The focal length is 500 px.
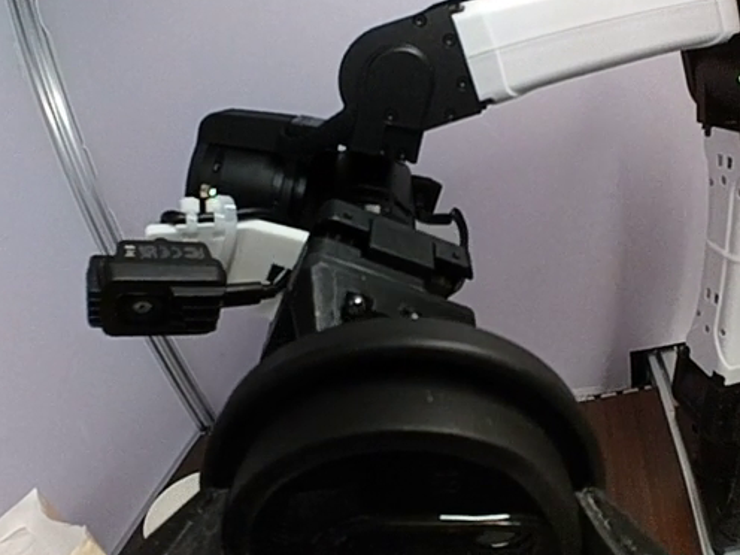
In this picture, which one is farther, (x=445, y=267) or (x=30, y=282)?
(x=30, y=282)

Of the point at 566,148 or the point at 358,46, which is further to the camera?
the point at 566,148

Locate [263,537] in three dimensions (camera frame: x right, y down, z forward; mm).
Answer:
(-20, 48, 83)

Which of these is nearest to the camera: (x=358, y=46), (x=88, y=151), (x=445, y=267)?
(x=445, y=267)

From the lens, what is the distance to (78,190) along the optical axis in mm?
691

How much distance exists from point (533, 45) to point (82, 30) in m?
0.678

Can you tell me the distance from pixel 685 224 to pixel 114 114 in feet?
2.570

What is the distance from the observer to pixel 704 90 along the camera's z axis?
27.3cm

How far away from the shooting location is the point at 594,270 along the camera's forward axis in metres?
0.570

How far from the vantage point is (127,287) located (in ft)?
0.555

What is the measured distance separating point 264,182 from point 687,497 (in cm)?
47.0

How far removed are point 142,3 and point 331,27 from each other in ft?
0.911

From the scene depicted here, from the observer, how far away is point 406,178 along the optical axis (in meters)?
0.260

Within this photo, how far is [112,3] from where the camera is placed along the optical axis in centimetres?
56.9

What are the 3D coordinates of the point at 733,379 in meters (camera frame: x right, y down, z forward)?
(0.277, 0.081, 0.310)

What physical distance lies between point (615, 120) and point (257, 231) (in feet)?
1.486

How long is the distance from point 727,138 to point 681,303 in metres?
0.357

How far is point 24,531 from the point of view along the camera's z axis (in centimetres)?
27.7

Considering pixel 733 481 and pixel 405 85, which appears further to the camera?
pixel 733 481

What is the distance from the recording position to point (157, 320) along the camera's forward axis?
18.6 centimetres

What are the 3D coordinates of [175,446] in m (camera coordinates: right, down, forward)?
(-0.334, 0.290, 0.785)

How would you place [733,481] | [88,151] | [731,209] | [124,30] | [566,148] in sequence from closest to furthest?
[731,209] → [733,481] → [566,148] → [124,30] → [88,151]

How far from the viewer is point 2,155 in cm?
56.9
